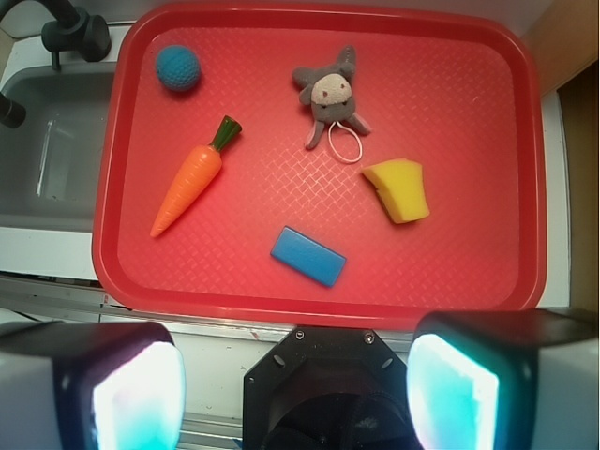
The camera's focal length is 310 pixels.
- How far is the carrot at (192, 178) located from the spot at pixel (111, 278)? (Unit: cm)
- About 11.8cm.
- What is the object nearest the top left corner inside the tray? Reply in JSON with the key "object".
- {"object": "blue textured ball"}
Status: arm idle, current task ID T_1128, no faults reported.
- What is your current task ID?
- My current task ID is T_1128.
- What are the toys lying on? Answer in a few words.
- A red plastic tray.
- distance from camera to the carrot at (192, 178)? (Unit: cm)
- About 26.9cm from the camera.
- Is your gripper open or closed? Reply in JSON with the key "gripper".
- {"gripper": "open"}
